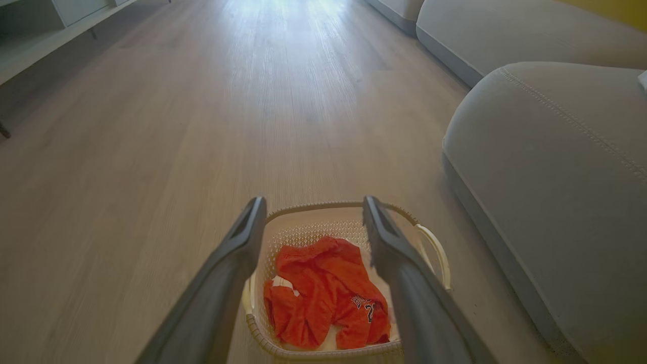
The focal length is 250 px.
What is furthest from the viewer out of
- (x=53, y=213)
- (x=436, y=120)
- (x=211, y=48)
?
(x=211, y=48)

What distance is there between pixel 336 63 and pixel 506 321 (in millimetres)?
1209

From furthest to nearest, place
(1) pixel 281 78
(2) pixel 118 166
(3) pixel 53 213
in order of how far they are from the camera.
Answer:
(1) pixel 281 78 → (2) pixel 118 166 → (3) pixel 53 213

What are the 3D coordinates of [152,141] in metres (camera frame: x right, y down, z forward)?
(-0.537, -0.105, 0.781)

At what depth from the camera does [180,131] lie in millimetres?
821

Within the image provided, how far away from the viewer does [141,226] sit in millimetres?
575

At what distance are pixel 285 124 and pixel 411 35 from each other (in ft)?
4.20

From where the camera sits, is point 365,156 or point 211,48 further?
point 211,48

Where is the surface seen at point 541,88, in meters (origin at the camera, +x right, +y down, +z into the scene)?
(0.393, -0.153, 0.427)

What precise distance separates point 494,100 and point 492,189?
0.593ft

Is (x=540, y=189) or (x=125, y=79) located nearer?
(x=540, y=189)

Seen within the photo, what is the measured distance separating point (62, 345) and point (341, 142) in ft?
2.58

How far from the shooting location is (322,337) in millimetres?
409

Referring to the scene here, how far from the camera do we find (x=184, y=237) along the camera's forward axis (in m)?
0.56

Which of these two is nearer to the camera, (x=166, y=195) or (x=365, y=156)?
(x=166, y=195)

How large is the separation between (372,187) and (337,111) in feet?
1.29

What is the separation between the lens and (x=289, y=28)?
161.6 centimetres

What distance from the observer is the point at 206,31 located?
59.10 inches

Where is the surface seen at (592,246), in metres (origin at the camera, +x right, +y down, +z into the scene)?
(0.371, 0.100, 0.319)

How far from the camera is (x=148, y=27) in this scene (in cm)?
151.7

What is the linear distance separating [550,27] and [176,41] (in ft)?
5.56

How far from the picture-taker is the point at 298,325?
15.98 inches

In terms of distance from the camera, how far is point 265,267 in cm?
43.3
